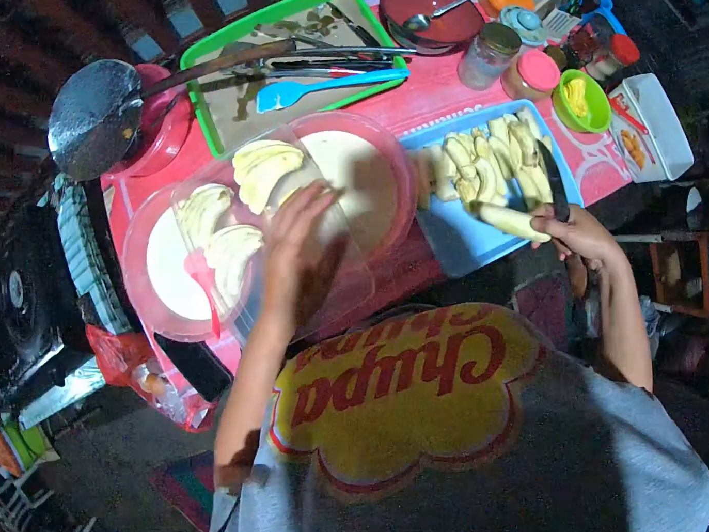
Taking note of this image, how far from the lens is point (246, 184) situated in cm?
40.1

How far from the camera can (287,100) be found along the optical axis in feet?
1.61

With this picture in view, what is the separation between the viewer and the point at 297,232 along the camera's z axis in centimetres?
28.6

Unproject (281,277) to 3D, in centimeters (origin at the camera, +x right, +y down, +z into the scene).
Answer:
(-6.6, 1.1, 28.3)

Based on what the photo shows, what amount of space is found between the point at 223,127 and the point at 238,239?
24.6cm

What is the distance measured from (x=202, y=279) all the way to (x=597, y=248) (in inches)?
21.12

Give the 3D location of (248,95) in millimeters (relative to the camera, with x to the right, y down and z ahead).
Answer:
(-196, -305, 491)

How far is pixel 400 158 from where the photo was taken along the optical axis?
0.44m

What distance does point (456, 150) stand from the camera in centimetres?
46.5

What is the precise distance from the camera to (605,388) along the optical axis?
15.2 centimetres

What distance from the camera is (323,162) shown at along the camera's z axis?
46.5 cm

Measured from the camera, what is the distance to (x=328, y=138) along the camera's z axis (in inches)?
18.60

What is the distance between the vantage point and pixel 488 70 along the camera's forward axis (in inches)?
16.98

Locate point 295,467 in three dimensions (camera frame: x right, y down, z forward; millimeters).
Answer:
(-41, 130, 174)

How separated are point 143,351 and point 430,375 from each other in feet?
2.03

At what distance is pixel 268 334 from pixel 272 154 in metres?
0.23
